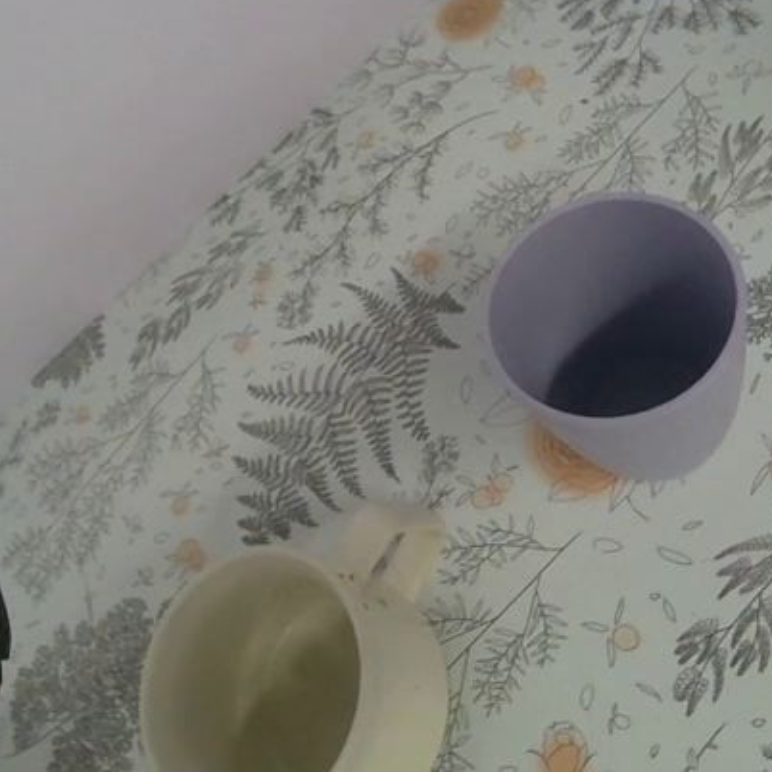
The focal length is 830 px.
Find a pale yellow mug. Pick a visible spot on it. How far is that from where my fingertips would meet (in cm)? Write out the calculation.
Where the fingertips would meet: pixel (388, 609), depth ≈ 9.5 cm
Pale yellow mug: pixel (292, 665), depth ≈ 34.8 cm
Ahead = object depth − fingertip depth = 34.8 − 9.5 = 25.3 cm
Right of the fingertips ≈ -3.5 cm
Down from the fingertips ≈ 11.5 cm
Straight-line distance = √(ahead² + right² + down²) = √(25.3² + (-3.5)² + 11.5²) = 28.0 cm
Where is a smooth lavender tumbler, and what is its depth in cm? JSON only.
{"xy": [621, 287], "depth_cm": 29.9}
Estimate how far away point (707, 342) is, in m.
0.301
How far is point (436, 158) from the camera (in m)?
0.444
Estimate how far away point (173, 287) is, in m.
0.485
